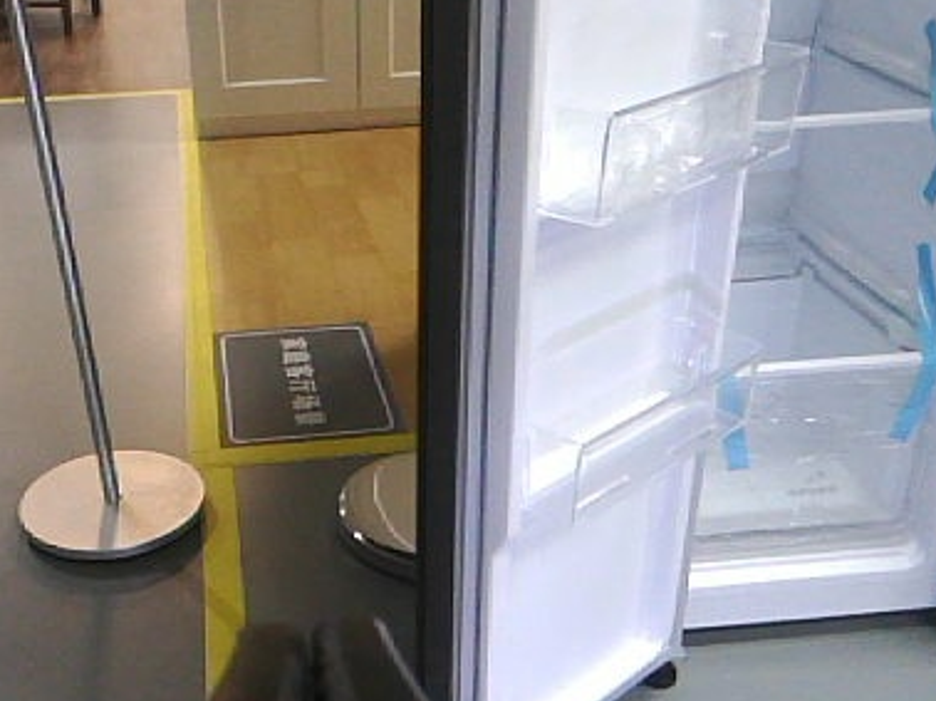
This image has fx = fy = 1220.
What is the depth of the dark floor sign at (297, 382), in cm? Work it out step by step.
Real size ≈ 29.0 cm
Edge pixels: (221, 389), (384, 376)
Size in pixels = √((384 - 221)² + (389 - 376)²) = 164 px
Depth = focal length × real size / size in pixels = 1220 × 29.0 / 164 = 215.7 cm
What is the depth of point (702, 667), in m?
1.452
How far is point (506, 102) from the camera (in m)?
0.882
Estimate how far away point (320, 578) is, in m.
1.646
